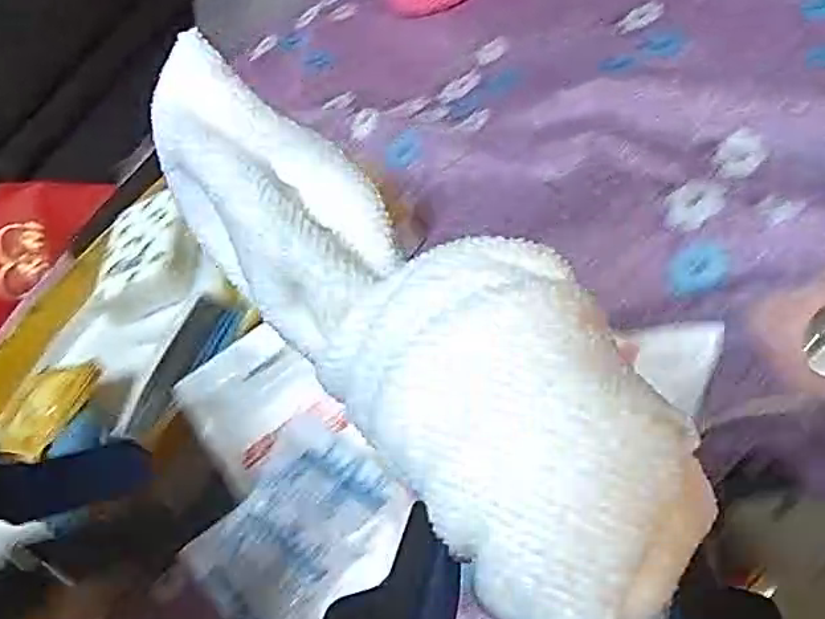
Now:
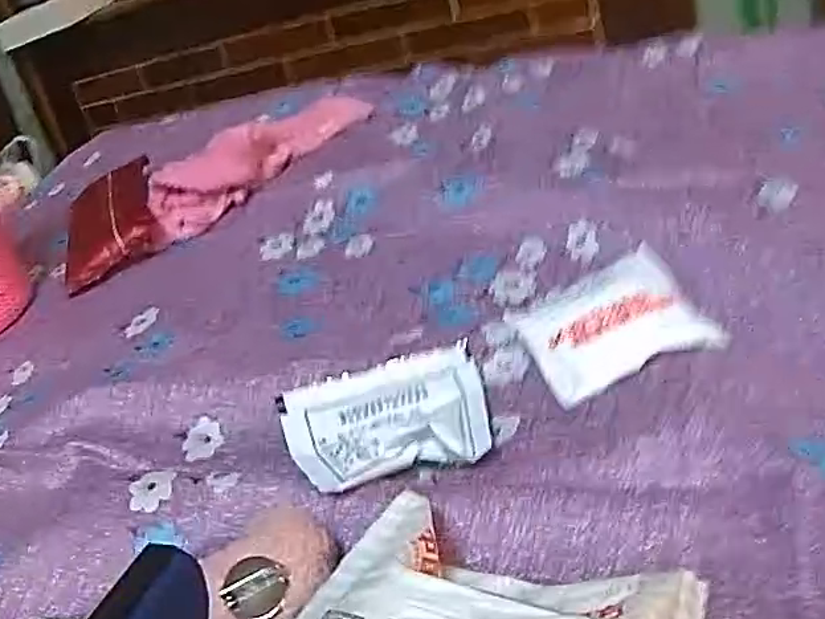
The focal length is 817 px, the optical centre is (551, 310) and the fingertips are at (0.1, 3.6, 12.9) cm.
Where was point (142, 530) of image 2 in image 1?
[682, 246]
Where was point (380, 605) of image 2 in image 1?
out of view
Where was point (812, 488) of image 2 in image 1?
out of view
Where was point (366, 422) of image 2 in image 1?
out of view
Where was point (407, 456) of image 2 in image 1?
out of view
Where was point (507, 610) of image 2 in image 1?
out of view
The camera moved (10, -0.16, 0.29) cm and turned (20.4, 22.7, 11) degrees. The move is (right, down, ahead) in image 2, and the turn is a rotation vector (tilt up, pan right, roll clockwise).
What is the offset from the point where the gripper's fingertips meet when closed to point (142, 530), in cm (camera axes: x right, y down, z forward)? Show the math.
Match in image 1: (682, 246)
Lens distortion: too large to triangulate
Estimated depth ≈ 29.8 cm
Right of the camera ≈ -16.9 cm
Down from the camera ≈ 9.1 cm
Offset = (right, down, depth) - fingertips = (-16.9, 9.1, 29.8) - (0.1, 3.6, 12.9) = (-17.0, 5.5, 16.9) cm
Between the fingers? no
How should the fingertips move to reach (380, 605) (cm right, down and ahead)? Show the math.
Match in image 1: out of view, so can't triangulate
Estimated depth ≈ 21.9 cm
Right of the camera ≈ -4.9 cm
Down from the camera ≈ 8.4 cm
Offset = (right, down, depth) - fingertips = (-4.9, 8.4, 21.9) - (0.1, 3.6, 12.9) = (-5.0, 4.8, 9.0) cm
Between the fingers? no
